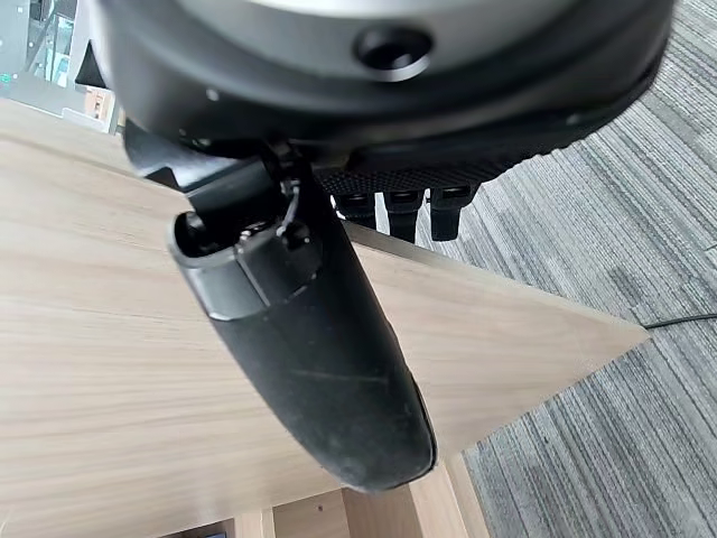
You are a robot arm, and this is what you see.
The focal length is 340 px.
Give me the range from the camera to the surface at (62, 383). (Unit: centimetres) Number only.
12.9

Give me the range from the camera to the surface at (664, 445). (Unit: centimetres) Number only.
57.0

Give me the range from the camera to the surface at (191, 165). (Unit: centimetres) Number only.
5.5

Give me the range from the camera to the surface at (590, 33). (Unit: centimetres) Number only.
4.3

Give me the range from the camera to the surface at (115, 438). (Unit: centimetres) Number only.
17.6

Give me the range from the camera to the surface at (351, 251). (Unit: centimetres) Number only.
6.2

